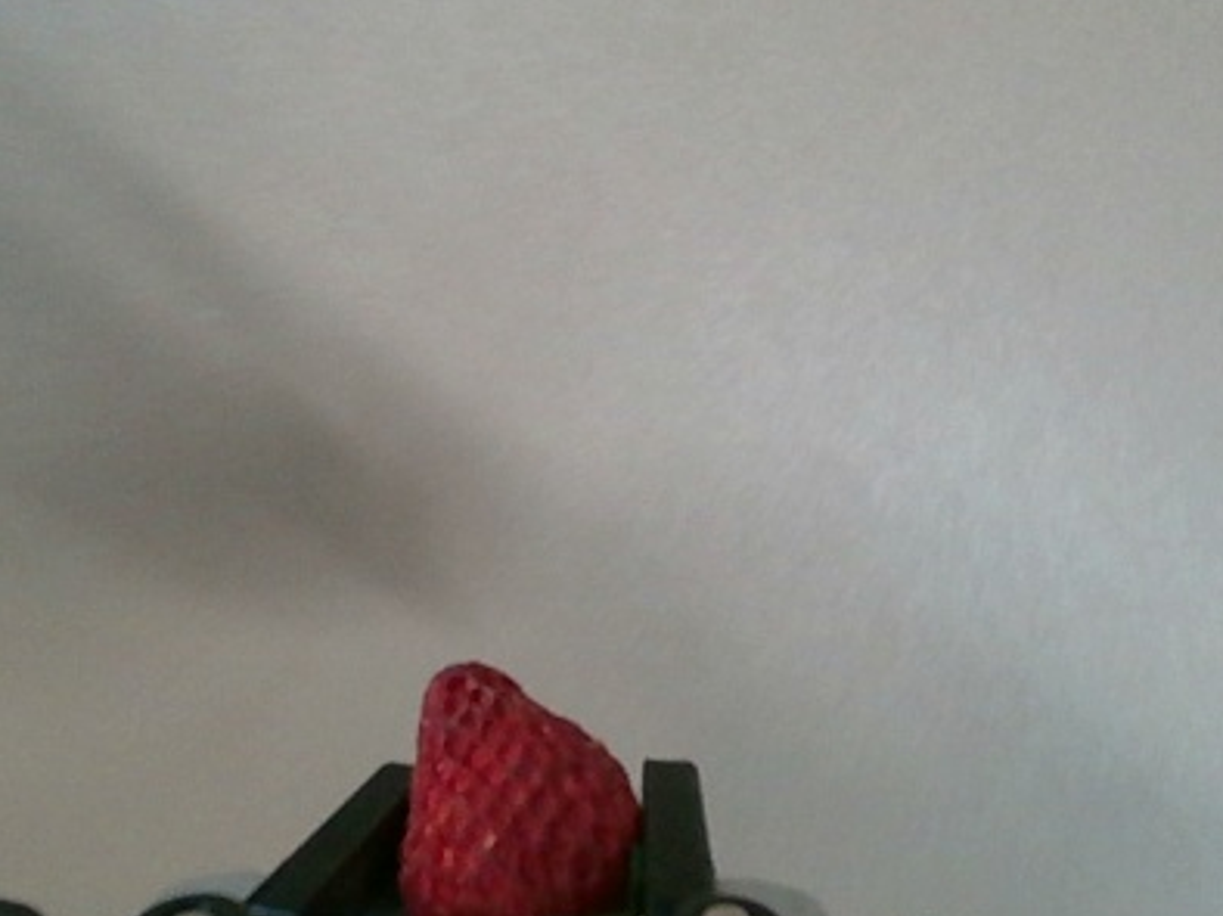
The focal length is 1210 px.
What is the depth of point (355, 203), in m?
0.21
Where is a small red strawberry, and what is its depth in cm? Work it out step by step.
Position in the image: (519, 811)
Edges: (407, 825), (635, 847)
Apparent size = √((635 - 407)² + (847 - 825)²) = 229 px
Actual size ≈ 2.7 cm
Depth = focal length × actual size / apparent size = 1210 × 2.7 / 229 = 14.3 cm
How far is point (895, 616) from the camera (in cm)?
24.1
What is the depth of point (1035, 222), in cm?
22.9
